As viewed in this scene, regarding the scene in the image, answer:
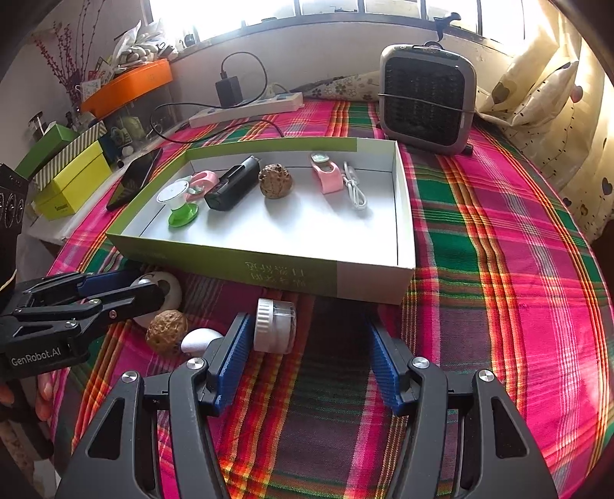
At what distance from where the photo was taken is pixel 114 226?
6.43 inches

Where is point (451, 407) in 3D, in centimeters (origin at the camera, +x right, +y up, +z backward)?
(5.3, -5.4, -6.0)

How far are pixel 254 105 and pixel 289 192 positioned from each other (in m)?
0.314

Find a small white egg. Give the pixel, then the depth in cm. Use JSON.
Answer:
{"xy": [200, 339], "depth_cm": 10.6}

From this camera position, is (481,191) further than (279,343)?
Yes

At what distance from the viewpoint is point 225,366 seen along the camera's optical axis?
76 millimetres

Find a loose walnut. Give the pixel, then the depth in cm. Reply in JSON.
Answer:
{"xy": [166, 336], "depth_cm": 10.6}

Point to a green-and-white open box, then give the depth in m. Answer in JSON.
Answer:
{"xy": [368, 280], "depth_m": 0.115}

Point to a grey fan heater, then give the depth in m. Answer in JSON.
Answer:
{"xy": [426, 100], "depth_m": 0.194}

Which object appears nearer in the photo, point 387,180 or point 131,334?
point 131,334

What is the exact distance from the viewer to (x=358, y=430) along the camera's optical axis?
0.293 ft

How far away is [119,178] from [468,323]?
54.3cm

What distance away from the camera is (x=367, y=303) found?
0.133 meters

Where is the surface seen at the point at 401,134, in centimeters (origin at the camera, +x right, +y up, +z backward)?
(11.7, 15.0, -24.2)

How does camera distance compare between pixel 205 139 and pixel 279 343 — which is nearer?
pixel 279 343

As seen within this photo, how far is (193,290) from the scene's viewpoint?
0.153 meters

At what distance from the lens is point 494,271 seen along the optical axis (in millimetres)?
131

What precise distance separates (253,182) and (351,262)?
0.151 m

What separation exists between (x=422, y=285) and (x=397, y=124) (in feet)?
0.685

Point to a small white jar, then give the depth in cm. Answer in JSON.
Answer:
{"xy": [274, 326], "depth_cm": 10.3}

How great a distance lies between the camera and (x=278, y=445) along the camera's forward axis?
0.088m

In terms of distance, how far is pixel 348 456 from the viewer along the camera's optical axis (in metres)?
0.081

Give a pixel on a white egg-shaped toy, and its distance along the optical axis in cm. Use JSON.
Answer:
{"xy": [174, 293], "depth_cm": 13.7}
